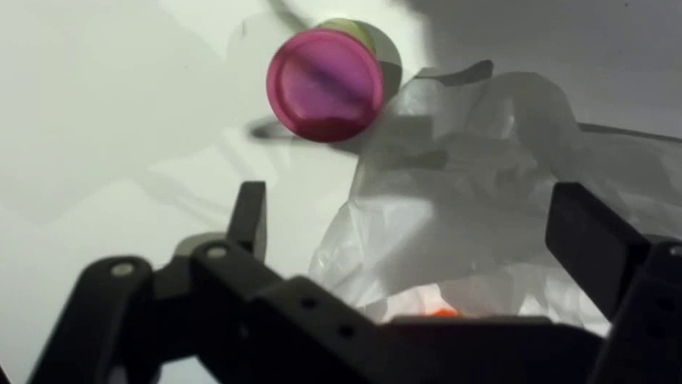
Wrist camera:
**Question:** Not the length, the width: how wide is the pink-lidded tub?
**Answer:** 2.0 in

